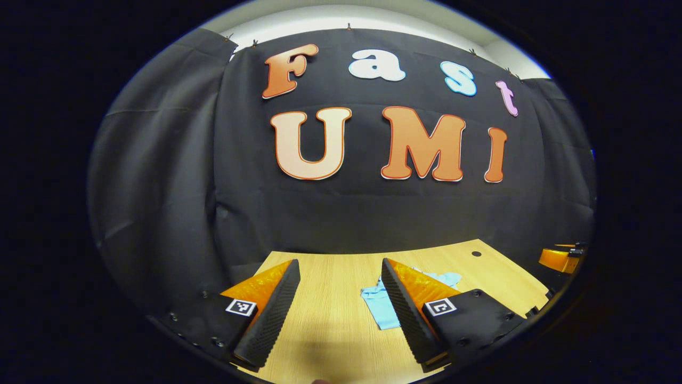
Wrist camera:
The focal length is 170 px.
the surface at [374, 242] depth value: 74.5 centimetres
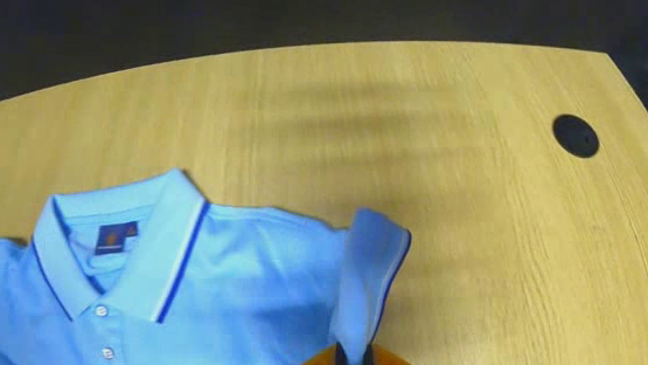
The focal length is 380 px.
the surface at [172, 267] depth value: 24.1 centimetres
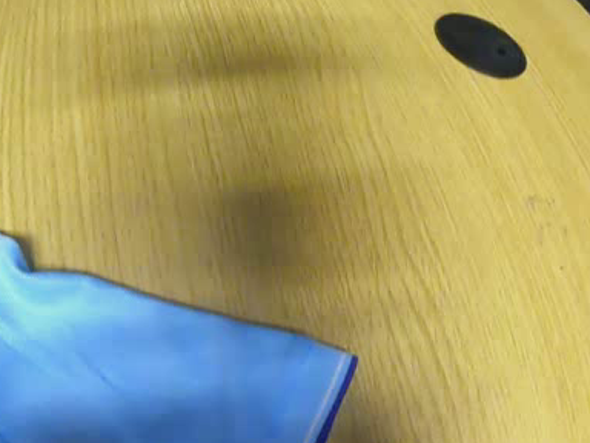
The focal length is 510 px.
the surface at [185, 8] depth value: 21.8 centimetres
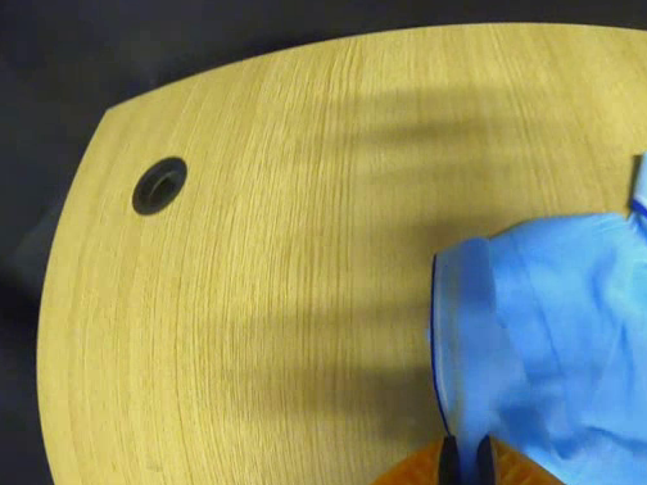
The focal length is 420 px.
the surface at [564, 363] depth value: 17.7 centimetres
